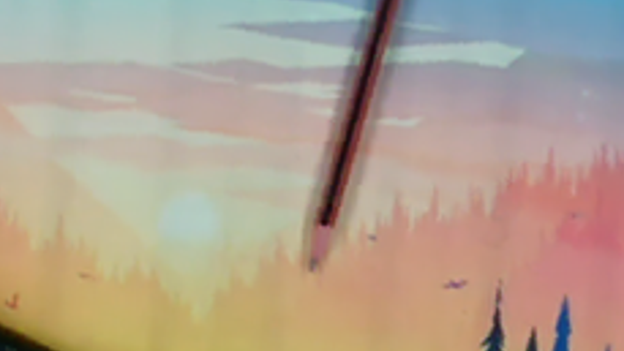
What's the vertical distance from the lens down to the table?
The camera is at 446 mm.
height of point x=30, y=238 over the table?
Its height is 0 mm.
